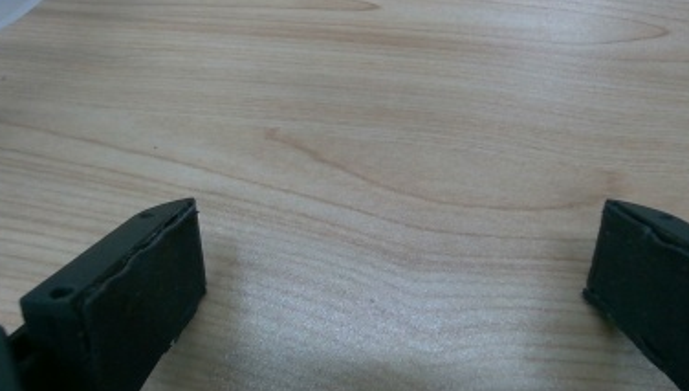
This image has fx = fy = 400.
Estimate how far the spot at pixel x=349, y=250 lies from the spot at pixel x=202, y=329 in the physical scene. Give it in centimetres. No need to be exact. Number only. Answer: 4
Between the spot at pixel x=202, y=329 and the spot at pixel x=455, y=173, which is nearer the lens? Answer: spot at pixel x=202, y=329
7 cm — is the spot at pixel x=349, y=250 closer than that to the camera? (yes/no) Answer: no
From where the camera stands, is the spot at pixel x=517, y=366 or the spot at pixel x=70, y=13 closer? Answer: spot at pixel x=517, y=366
Is the gap between the camera and the spot at pixel x=345, y=346 smaller than 4.3 cm? (yes/no) Answer: no
Distance, the spot at pixel x=41, y=202 to the spot at pixel x=345, y=346 (centimetres)? No need to be exact. Number only. Answer: 10
what is distance of the spot at pixel x=41, y=202 to the camera
Give it in centimetres. No need to be exact. Number only. Answer: 12
